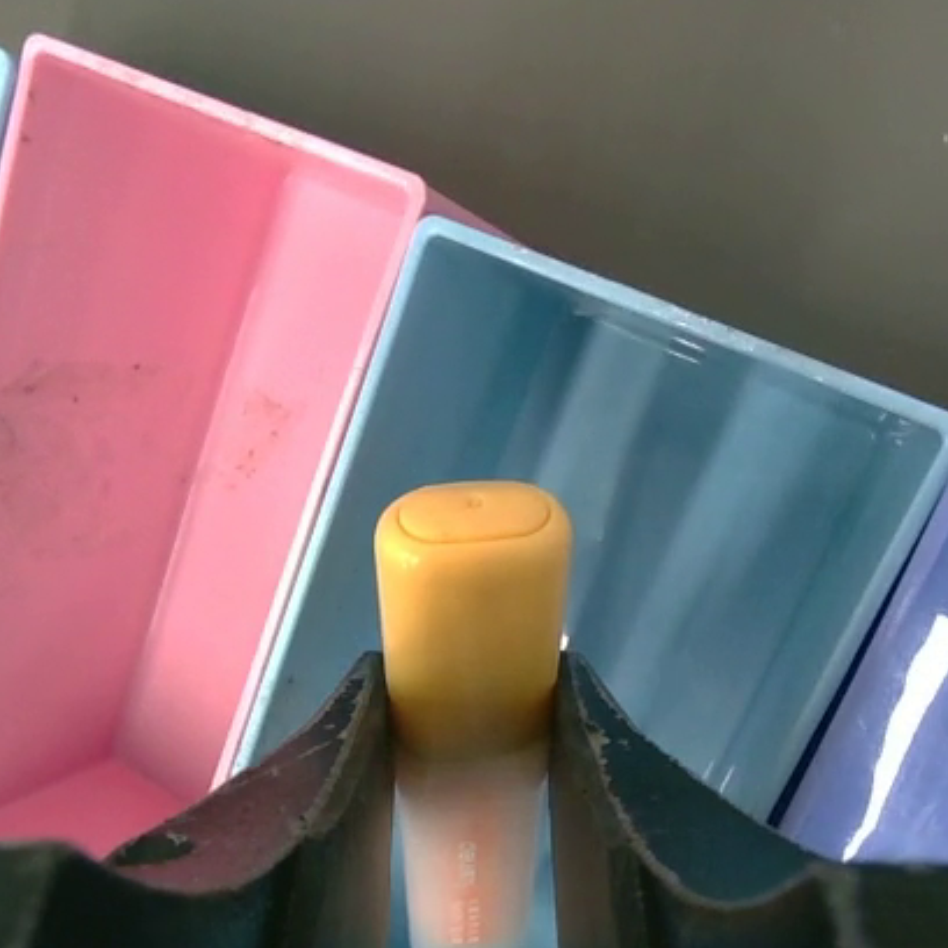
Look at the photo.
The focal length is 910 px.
### Is the pink bin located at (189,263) sitting left or right of the fingertips?
It's left for the pink bin.

### What is the remaining forward travel for the fingers to reach the pink bin? Roughly is fine.
Looks like 9 centimeters.

